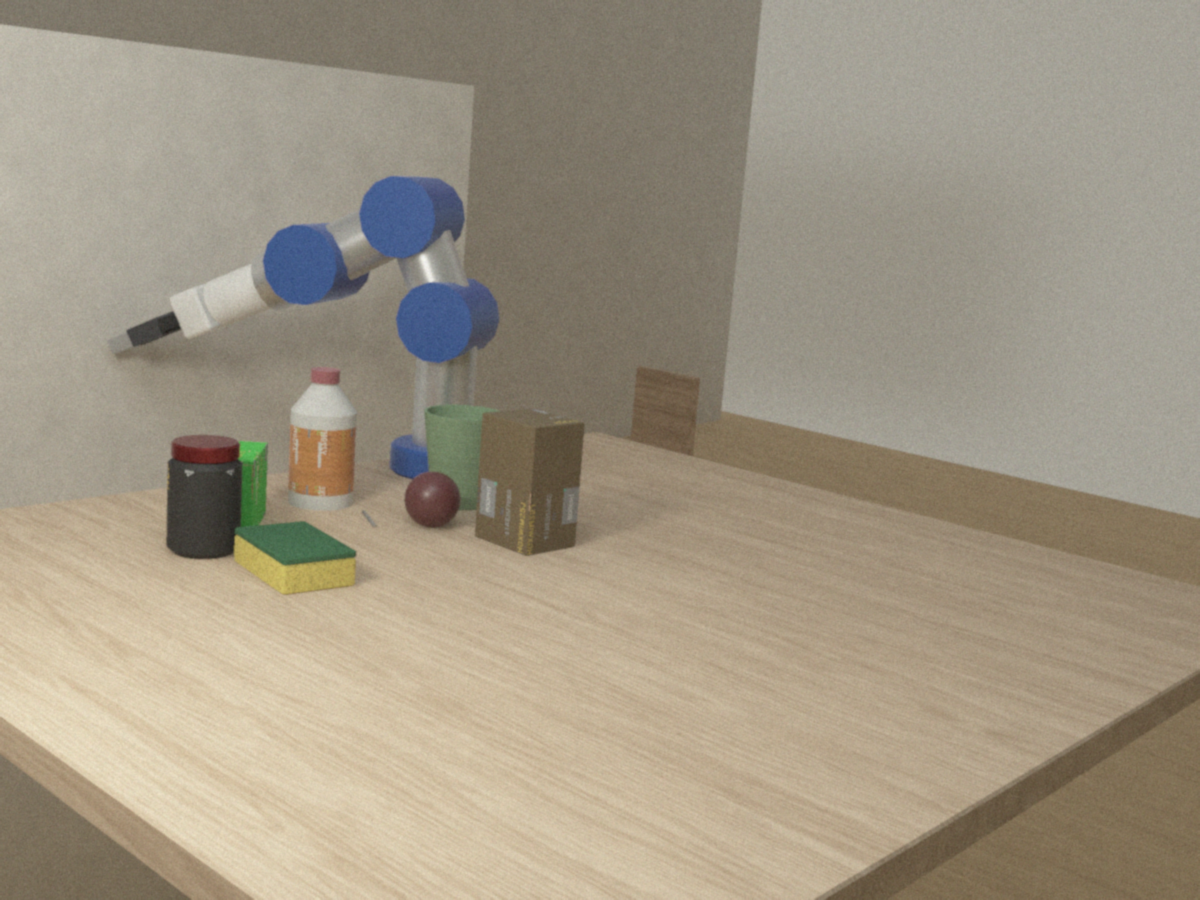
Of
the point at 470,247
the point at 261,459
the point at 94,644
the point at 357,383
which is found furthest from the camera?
the point at 470,247

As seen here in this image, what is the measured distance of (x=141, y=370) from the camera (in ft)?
5.753

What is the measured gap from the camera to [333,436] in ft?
4.598

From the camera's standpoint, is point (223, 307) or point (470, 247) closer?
point (223, 307)

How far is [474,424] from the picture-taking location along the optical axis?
56.30 inches

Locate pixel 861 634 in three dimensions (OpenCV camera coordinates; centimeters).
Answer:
(22.2, 15.6, 116.4)

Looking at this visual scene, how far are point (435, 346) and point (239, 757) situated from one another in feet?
2.532

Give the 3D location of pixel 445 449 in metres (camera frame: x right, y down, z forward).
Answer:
(-0.162, -0.001, 1.440)

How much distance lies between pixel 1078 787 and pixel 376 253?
1915 mm

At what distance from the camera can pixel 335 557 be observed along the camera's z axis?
1162 millimetres

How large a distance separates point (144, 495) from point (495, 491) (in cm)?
37.8

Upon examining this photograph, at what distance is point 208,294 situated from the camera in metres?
1.621

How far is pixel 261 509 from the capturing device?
1.350 metres

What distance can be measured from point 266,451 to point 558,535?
0.302 metres

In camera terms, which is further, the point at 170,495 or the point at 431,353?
the point at 431,353

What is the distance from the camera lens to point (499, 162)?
195.99 inches

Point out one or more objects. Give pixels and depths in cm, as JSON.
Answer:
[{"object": "sponge", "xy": [295, 557], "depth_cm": 114.1}, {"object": "bottle", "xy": [322, 445], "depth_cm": 140.0}]

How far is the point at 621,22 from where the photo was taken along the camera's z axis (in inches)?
211.57
